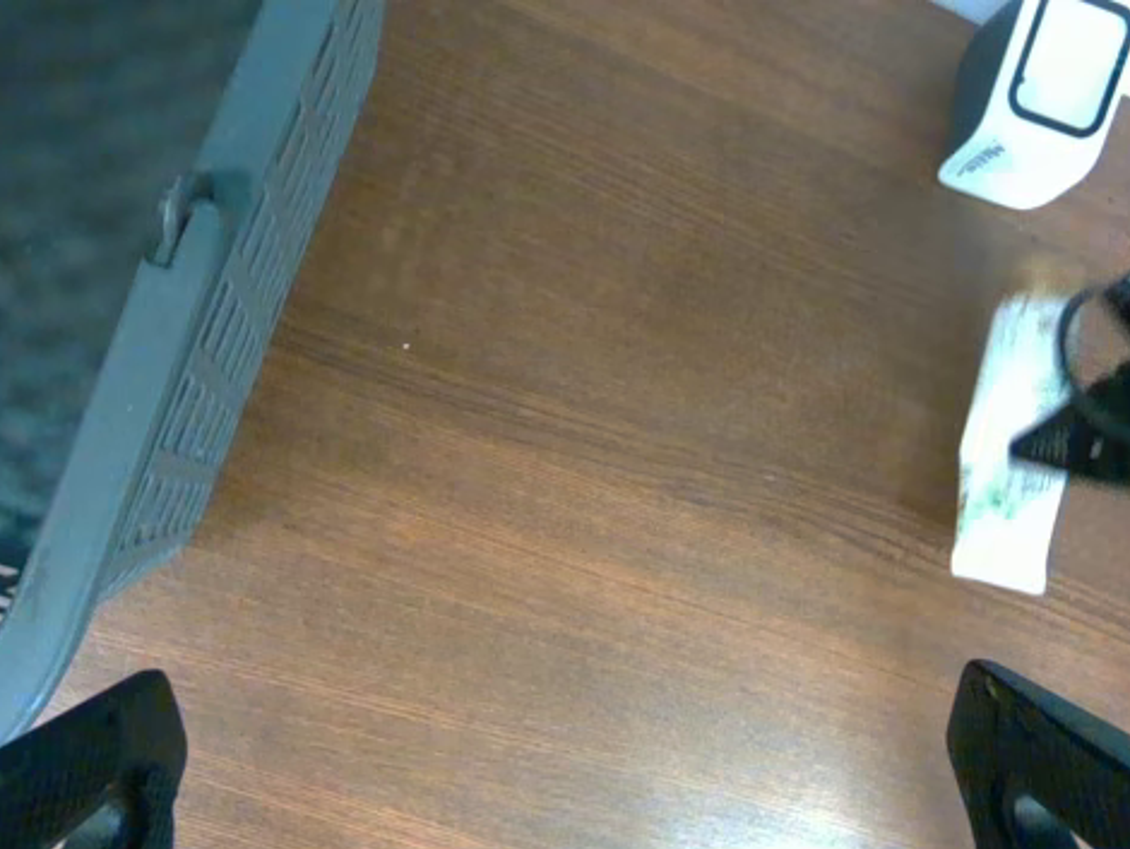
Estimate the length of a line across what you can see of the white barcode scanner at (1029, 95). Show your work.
True size ~ 10.2 cm
Edge pixels: (959, 79), (1111, 115)
Size in the image = sqrt((1111 - 959)**2 + (115 - 79)**2) = 156 px
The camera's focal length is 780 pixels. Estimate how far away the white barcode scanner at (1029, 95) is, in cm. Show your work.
Distance = focal length * true size / size in the image = 780 * 10.2 / 156 = 51.0 cm
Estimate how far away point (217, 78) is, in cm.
46.7
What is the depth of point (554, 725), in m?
0.468
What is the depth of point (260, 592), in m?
0.443
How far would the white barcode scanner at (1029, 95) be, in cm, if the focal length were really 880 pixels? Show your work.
Distance = focal length * true size / size in the image = 880 * 10.2 / 156 = 57.5 cm
